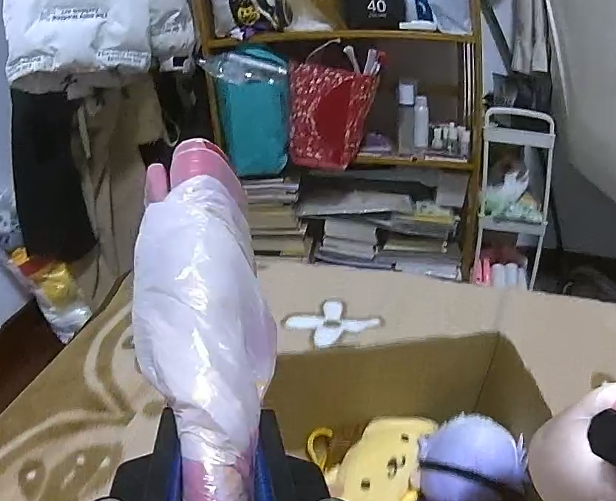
Between the spot at pixel x=443, y=462 and the spot at pixel x=32, y=362, the one lying at greater depth is the spot at pixel x=32, y=362.
Measured from the camera, the spot at pixel x=574, y=175 sits behind the spot at pixel x=492, y=436 by 98.8 centimetres.
Looking through the camera, the spot at pixel x=446, y=234 is about 122.8 centimetres away.
Seen from the camera, the spot at pixel x=334, y=109 lies at a depth of 103.2 centimetres.
The range from the camera to the spot at pixel x=305, y=199 is 124.7 centimetres.
A string stretched from the spot at pixel x=32, y=362 to the spot at pixel x=334, y=109 would measure 112.3 centimetres.
